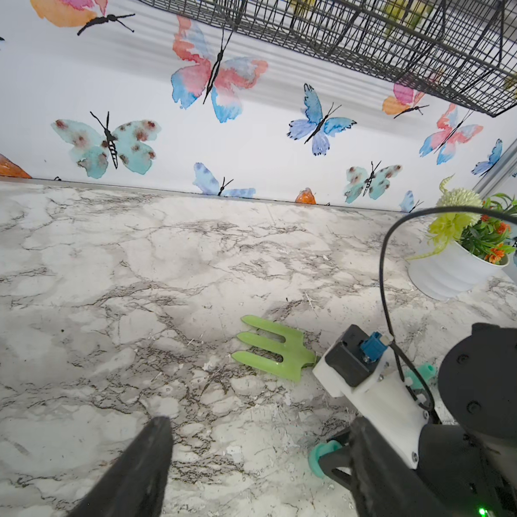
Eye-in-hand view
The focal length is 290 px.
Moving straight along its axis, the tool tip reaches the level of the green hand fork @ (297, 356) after 22 centimeters.
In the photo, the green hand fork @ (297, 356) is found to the right of the gripper.
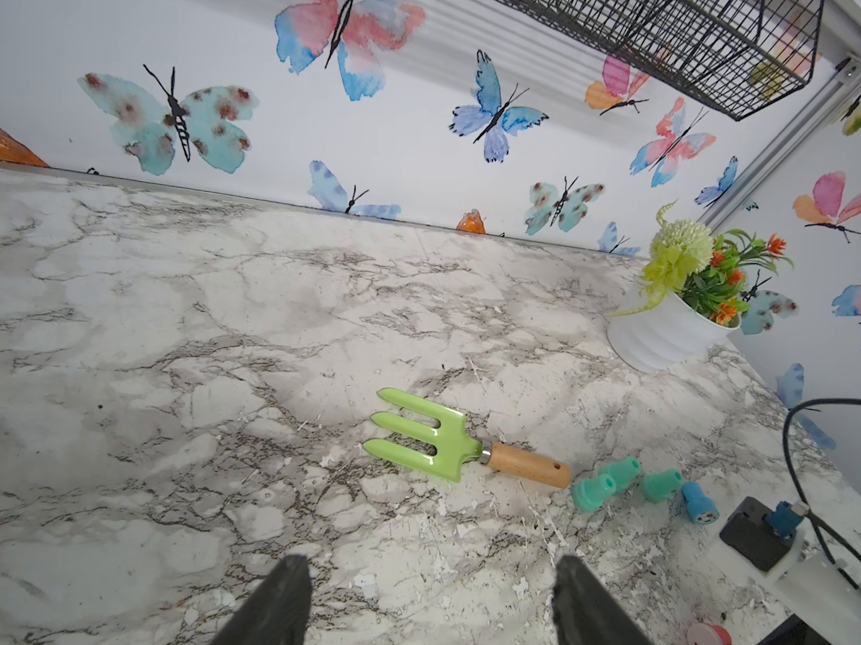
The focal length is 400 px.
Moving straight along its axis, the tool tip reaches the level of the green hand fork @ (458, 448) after 22 centimeters.
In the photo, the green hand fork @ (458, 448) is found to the right of the gripper.
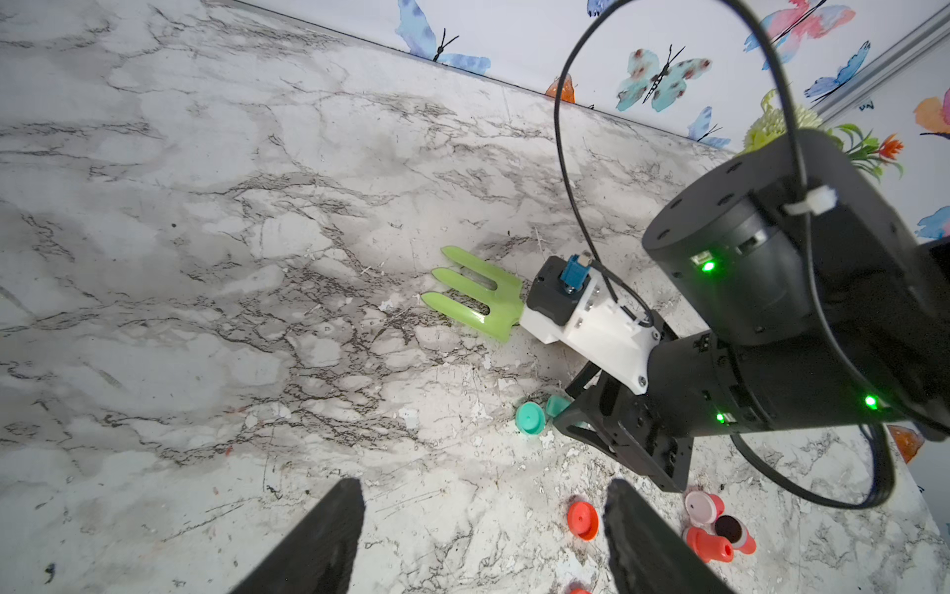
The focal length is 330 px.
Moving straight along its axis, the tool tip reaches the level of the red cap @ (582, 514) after 12 centimeters.
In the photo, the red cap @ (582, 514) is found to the right of the gripper.
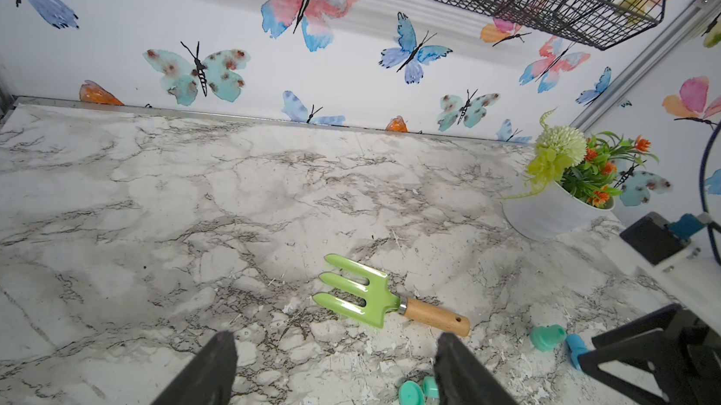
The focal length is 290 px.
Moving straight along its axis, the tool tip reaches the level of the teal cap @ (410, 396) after 12 centimeters.
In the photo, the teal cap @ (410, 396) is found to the right of the gripper.
